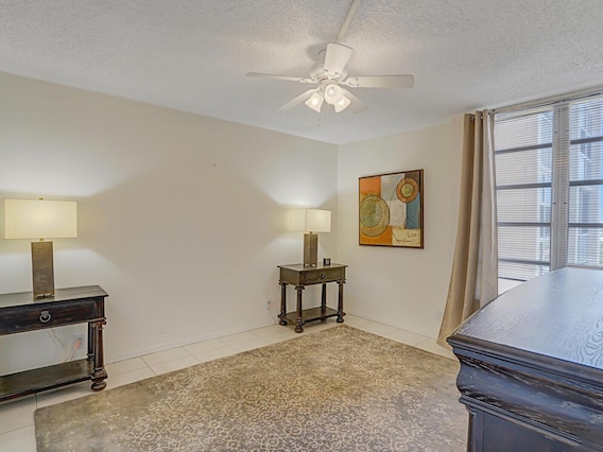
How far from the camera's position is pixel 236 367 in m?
3.06

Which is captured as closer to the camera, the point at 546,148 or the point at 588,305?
the point at 588,305

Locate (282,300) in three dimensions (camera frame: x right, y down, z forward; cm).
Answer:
(-23, 92, 426)

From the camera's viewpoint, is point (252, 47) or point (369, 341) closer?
point (252, 47)

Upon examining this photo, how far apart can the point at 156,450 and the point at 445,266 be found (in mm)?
3125

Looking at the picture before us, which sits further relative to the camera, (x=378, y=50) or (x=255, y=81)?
(x=255, y=81)

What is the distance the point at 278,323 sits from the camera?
429 cm

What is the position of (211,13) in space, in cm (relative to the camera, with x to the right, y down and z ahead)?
(-49, -115, 187)

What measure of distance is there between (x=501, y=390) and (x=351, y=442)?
174cm

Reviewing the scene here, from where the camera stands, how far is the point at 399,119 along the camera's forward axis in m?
3.70

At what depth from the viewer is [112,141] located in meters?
3.13

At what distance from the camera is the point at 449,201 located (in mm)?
3713

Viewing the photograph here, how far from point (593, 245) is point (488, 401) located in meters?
3.00

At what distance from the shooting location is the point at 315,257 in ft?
14.2

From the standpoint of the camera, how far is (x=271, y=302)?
427cm

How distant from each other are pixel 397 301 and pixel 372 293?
395 millimetres

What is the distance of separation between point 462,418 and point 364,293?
94.5 inches

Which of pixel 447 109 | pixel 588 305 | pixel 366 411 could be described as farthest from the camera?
pixel 447 109

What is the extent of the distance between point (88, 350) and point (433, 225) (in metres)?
3.60

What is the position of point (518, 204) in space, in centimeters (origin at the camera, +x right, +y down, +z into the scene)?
(206, -21, 330)

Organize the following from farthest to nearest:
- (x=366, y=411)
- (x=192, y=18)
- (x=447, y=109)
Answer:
(x=447, y=109), (x=366, y=411), (x=192, y=18)

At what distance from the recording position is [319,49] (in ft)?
7.26

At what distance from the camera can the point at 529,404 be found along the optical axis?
591 mm
